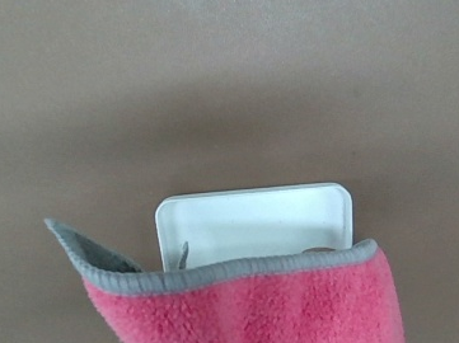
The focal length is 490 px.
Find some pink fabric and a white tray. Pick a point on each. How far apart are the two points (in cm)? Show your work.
Pink fabric: pixel (305, 342), depth ≈ 15.8 cm
White tray: pixel (266, 221), depth ≈ 26.8 cm
Offset in the image plane ≈ 4.3 cm
Depth offset = 26.8 - 15.8 = 11.0 cm
Straight-line distance = √(offset in the image plane² + depth offset²) = √(4.3² + 11.0²) = 11.8 cm
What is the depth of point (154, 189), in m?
0.265
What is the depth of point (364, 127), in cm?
25.5
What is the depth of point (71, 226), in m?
0.272
